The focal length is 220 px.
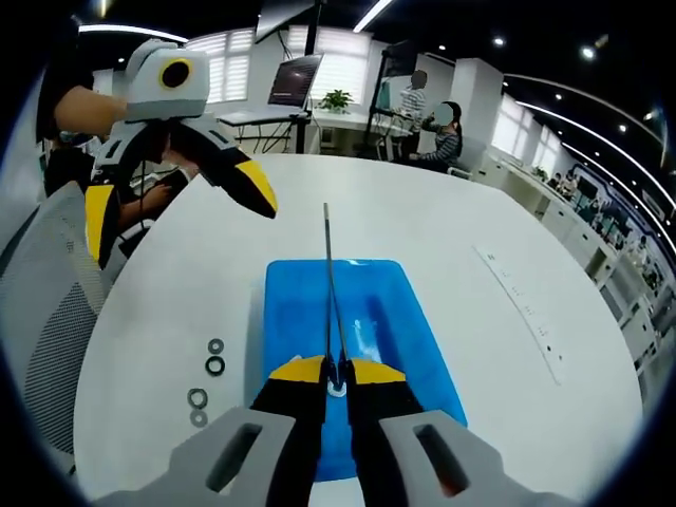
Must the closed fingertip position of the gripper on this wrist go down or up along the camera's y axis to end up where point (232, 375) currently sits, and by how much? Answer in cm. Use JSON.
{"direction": "down", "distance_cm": 3.6}

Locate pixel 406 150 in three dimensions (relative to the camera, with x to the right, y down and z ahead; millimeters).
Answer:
(735, -1185, 2192)

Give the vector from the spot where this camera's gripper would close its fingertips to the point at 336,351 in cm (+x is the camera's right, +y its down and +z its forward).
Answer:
(-0.7, 2.1, 6.0)

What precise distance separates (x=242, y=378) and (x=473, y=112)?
14.851ft

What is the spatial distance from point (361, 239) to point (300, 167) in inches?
12.65

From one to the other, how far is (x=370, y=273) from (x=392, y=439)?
17.1 centimetres

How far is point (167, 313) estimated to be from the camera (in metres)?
0.177

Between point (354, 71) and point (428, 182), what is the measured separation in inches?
157.86

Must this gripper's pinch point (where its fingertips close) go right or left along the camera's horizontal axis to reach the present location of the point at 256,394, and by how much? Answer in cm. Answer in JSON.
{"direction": "left", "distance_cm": 7.0}

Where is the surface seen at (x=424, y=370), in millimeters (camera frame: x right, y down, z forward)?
(65, 87, 147)

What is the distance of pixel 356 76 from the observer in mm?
3104

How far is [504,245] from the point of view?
39.4 centimetres

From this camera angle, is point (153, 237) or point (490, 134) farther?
point (490, 134)

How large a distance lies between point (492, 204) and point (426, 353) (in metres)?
0.689

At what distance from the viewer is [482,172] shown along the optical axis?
276.2cm

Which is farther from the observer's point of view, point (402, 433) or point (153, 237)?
point (153, 237)

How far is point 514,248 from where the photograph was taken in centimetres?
39.4

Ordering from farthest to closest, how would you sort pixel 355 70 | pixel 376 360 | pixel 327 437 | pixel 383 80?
pixel 355 70, pixel 383 80, pixel 376 360, pixel 327 437

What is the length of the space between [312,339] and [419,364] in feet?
0.316

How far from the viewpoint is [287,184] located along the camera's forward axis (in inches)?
17.40

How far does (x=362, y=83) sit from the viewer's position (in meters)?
3.203

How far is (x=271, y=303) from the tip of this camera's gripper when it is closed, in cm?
7.0

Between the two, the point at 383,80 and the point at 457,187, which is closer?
the point at 457,187

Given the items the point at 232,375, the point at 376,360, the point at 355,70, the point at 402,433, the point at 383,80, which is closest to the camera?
the point at 402,433

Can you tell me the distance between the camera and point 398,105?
1.526m

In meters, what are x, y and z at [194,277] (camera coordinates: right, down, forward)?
(-0.170, 0.023, 0.221)

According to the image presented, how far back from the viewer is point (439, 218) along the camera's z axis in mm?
428
